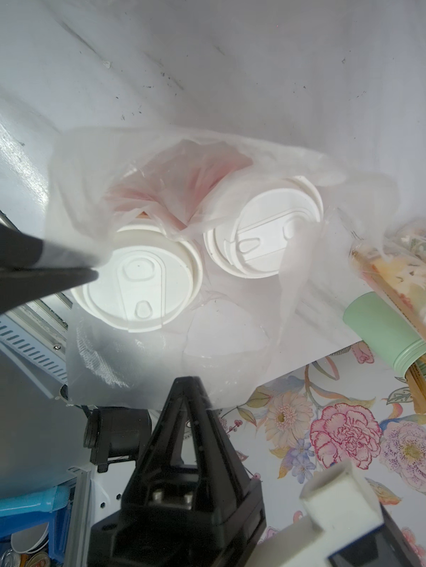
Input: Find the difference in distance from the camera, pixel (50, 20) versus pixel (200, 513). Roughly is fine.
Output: Around 65 mm deeper.
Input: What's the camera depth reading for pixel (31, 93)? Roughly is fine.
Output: It's about 225 mm away.
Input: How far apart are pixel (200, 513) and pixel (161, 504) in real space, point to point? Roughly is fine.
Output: Estimated: 22 mm.
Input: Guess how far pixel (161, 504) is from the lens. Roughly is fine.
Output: Depth: 141 mm.
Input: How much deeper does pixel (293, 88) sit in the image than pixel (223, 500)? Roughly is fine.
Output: My estimate is 130 mm.
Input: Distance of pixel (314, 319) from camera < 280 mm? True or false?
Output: False
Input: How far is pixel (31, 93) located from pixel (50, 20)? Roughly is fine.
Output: Around 62 mm.
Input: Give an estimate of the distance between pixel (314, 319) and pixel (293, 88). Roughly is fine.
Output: Best guess: 432 mm.
